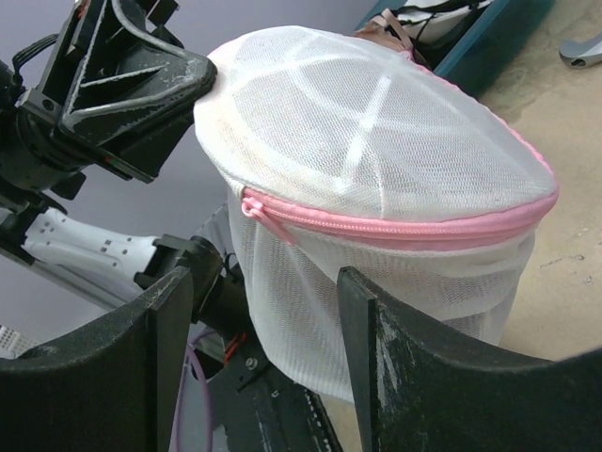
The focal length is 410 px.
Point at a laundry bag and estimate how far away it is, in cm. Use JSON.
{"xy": [387, 181], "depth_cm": 13.6}
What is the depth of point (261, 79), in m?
0.166
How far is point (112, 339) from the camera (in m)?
0.081
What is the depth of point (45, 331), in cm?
102.8
